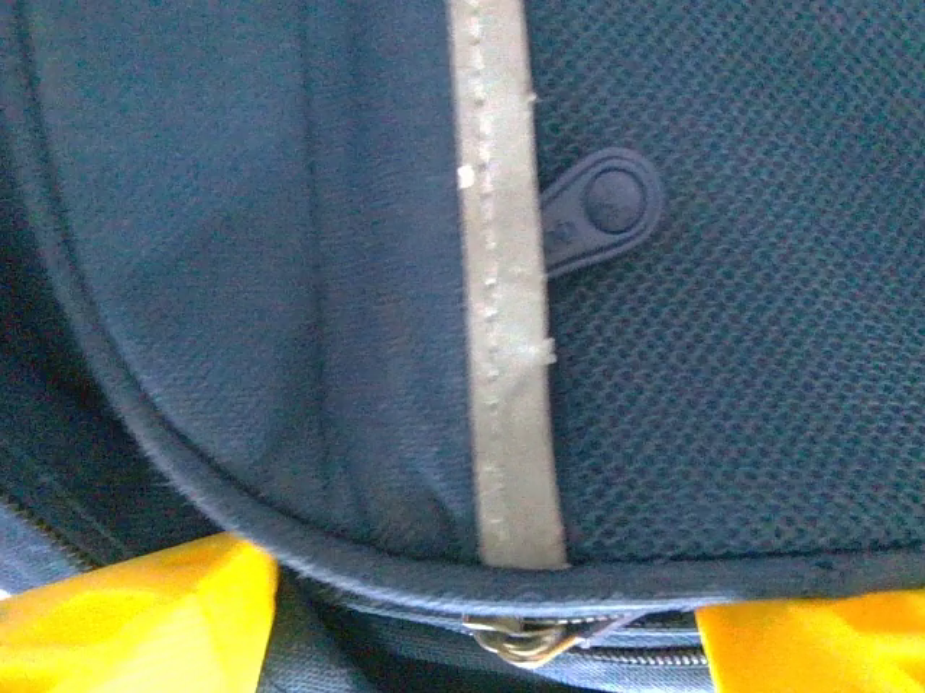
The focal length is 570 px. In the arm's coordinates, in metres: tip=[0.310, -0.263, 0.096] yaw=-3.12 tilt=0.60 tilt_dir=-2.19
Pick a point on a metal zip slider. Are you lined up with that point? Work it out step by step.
Metal zip slider: at (521, 638)
Going straight down, the gripper lands at: (477, 560)
Gap right in the picture ≈ 0.002 m
Gap up in the picture ≈ -0.008 m
Picture right, in the arm's axes = (cos(yaw), sin(yaw)) = (cos(-3.12), sin(-3.12)) = (-1.000, -0.022)
Picture up, in the arm's axes = (-sin(yaw), cos(yaw)) = (0.022, -1.000)
Move = gap right · picture right + gap up · picture up = 0.002 · (-1.000, -0.022) + (-0.008) · (0.022, -1.000) = (-0.002, 0.008) m
Goal = tip + move = (0.310, -0.263) + (-0.002, 0.008) = (0.308, -0.255) m
Distance to move = √((-0.002)² + 0.008²) = 0.008 m
Lined up (within 0.02 m)? 0.008 < 0.02, so yes
